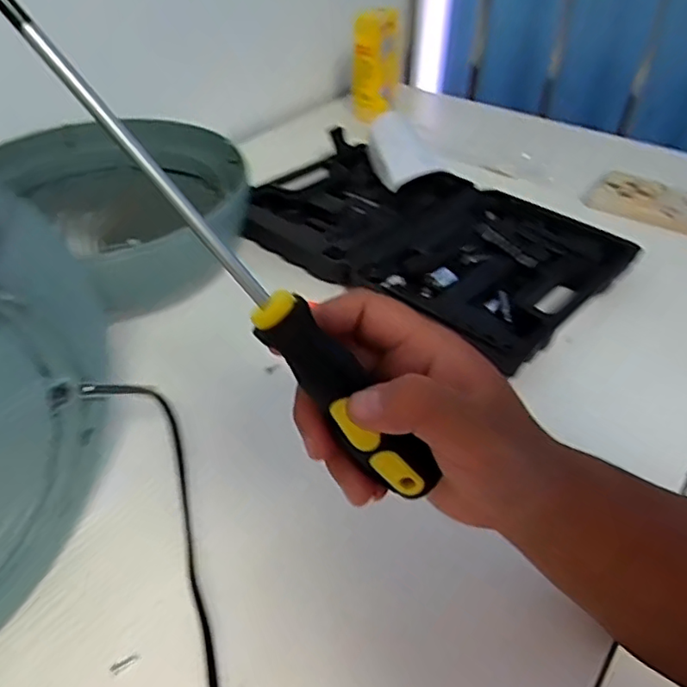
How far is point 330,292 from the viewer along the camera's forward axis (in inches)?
21.30

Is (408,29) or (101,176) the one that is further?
(408,29)

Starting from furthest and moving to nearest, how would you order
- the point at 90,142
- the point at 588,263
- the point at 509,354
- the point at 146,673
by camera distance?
1. the point at 90,142
2. the point at 588,263
3. the point at 509,354
4. the point at 146,673

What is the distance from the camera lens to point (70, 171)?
0.60m

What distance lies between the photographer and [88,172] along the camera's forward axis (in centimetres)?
60.5

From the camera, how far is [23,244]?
256 millimetres

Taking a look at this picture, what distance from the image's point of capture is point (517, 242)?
547 mm

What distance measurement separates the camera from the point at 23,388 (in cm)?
26.1

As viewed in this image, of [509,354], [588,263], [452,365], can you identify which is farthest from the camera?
[588,263]

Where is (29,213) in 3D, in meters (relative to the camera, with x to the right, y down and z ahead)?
(-0.136, -0.056, 0.259)

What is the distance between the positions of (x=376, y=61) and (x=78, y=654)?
0.75 meters

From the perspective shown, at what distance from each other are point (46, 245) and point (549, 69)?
1.02m

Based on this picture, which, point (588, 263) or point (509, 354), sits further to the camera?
point (588, 263)

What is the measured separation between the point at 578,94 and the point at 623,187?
1.574ft

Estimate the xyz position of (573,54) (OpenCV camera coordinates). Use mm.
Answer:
(373, -468, 986)

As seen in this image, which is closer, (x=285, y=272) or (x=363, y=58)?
(x=285, y=272)

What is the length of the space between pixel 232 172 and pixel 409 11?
2.029ft

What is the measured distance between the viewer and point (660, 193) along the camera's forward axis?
659mm

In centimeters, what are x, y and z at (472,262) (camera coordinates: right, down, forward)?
(11.9, -7.5, 55.7)

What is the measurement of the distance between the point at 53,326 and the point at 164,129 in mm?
374

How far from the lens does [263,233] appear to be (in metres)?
0.56

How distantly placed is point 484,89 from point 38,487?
1.17m

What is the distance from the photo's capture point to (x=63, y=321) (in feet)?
0.93
